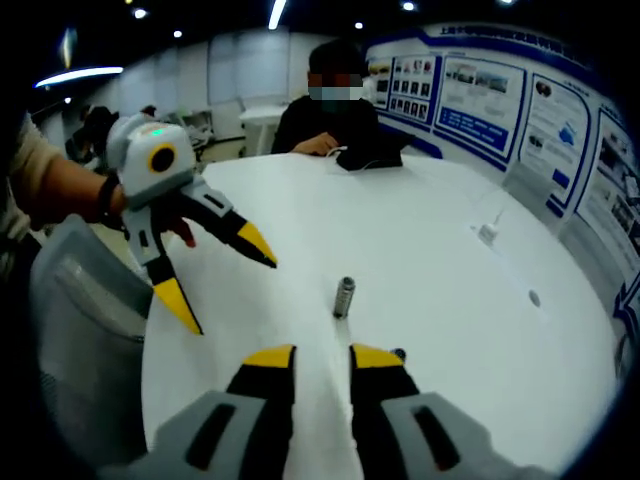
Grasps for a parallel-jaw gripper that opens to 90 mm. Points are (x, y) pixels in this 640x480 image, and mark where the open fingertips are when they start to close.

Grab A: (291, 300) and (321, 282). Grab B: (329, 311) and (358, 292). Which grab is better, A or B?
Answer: B

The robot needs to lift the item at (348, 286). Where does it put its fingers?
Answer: [[324, 296], [361, 304]]

